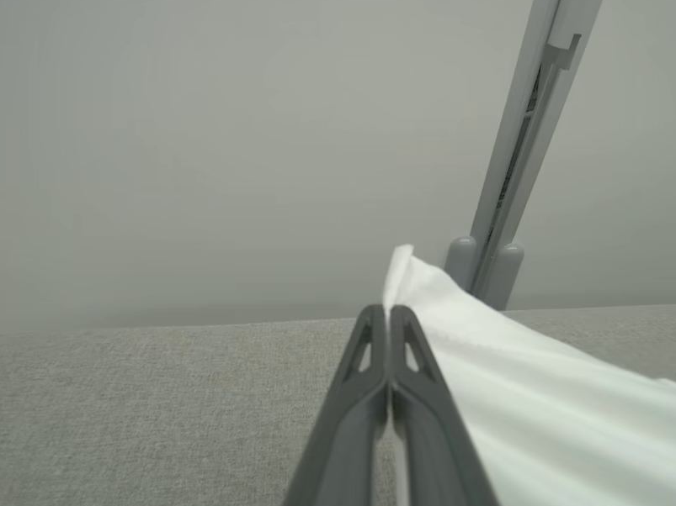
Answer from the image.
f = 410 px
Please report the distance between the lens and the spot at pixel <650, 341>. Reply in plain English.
The spot at pixel <650, 341> sits about 26.1 cm away.

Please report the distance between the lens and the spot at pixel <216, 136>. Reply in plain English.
The spot at pixel <216, 136> sits about 40.6 cm away.

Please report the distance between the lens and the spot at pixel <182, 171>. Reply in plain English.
The spot at pixel <182, 171> sits about 42.1 cm away.

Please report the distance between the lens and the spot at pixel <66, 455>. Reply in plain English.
The spot at pixel <66, 455> sits about 19.1 cm away.

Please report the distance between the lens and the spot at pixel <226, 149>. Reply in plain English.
The spot at pixel <226, 149> sits about 41.2 cm away.

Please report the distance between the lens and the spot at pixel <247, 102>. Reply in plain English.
The spot at pixel <247, 102> sits about 39.3 cm away.

